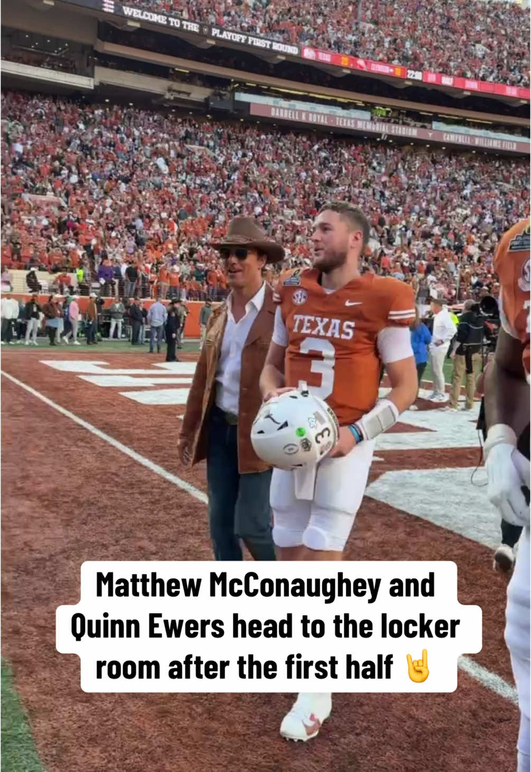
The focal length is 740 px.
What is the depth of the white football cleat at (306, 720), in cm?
275.0
